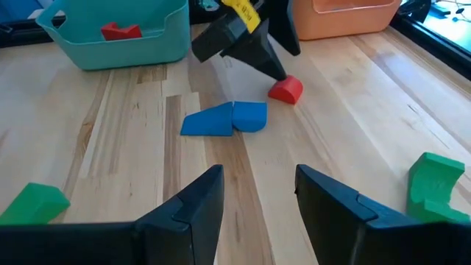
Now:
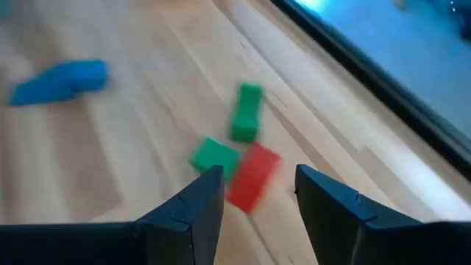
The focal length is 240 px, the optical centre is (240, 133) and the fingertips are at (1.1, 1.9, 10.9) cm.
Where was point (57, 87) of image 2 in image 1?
[219, 124]
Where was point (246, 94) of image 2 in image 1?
[431, 168]
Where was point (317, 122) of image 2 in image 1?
out of view
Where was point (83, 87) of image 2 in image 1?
[244, 127]
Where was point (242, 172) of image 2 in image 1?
out of view
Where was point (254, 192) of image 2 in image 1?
out of view
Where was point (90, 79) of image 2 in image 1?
[253, 121]
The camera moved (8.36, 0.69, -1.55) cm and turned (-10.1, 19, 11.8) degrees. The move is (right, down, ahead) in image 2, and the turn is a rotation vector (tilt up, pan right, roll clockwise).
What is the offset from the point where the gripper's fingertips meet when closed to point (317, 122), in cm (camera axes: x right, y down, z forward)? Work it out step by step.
Same point in image 1: out of view, so can't triangulate
Estimated depth ~ 28.1 cm
Right of the camera = (x - centre x) * depth / focal length = (317 - 240) * 28.1 / 240 = 9.0 cm
Down from the camera = (y - centre y) * depth / focal length = (122 - 133) * 28.1 / 240 = -1.3 cm
From the fingertips = (right, down, depth) - fingertips = (9.0, -1.3, 28.1) - (1.1, 1.9, 10.9) = (7.9, -3.2, 17.2) cm
Would closing now pinch that exact spot? no
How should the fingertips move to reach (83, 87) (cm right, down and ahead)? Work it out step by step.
Same point in image 1: (244, 127)
Lens distortion: small
Corrected for the turn = (244, 127) rotated by (10.1, -19, -11.8) degrees = (155, 90)
Shift in x = 155 - 83 = 72 px
Pixels from centre = 155 - 240 = -85 px
Depth = (focal length * move right - pixels from centre * move ahead) / shift = (240 * 8.36 - (-85) * (-1.55)) / 72 = (2006.4 - 131.75) / 72 = 1874.65 / 72 = 26.0 cm
Right of the camera ~ -17.1 cm
Down from the camera ~ -5.1 cm
From the fingertips = (right, down, depth) - fingertips = (-17.1, -5.1, 26.0) - (1.1, 1.9, 10.9) = (-18.2, -7.0, 15.1) cm
Would closing now pinch that exact spot? no
